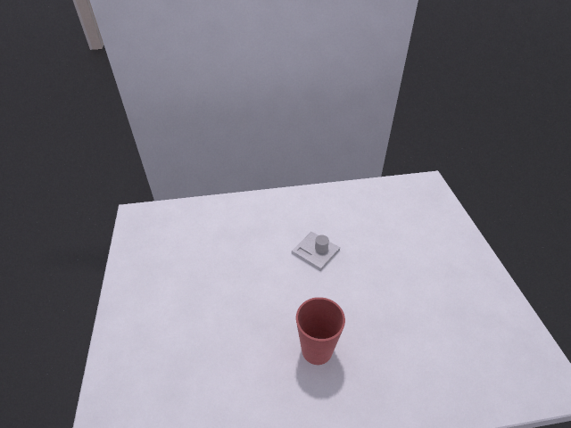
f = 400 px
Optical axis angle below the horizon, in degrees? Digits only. 45
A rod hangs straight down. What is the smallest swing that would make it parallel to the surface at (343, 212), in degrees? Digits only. 90
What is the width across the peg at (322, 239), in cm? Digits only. 2.5
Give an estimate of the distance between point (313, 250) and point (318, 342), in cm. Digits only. 24.3
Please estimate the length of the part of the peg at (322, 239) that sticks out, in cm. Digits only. 2.3
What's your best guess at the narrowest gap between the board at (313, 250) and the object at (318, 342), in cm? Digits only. 12.8
